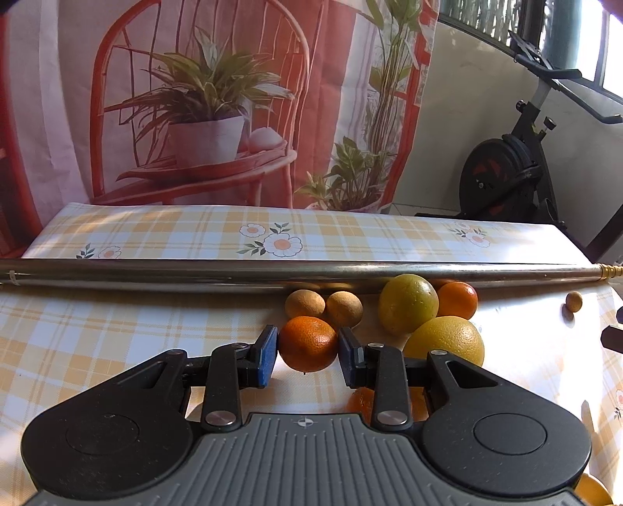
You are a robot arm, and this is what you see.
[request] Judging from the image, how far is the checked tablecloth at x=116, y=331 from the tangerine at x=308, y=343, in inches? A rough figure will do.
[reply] About 6in.
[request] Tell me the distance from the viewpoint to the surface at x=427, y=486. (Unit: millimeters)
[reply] Around 38mm.
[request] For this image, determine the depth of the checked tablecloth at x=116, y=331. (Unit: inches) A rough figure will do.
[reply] 7in or so.
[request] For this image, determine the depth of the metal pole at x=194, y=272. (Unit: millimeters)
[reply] The camera is 210mm from the metal pole at x=194, y=272.
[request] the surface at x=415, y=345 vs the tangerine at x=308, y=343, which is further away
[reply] The surface at x=415, y=345 is more distant.
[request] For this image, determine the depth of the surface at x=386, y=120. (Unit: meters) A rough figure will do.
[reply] About 0.74m from the camera.
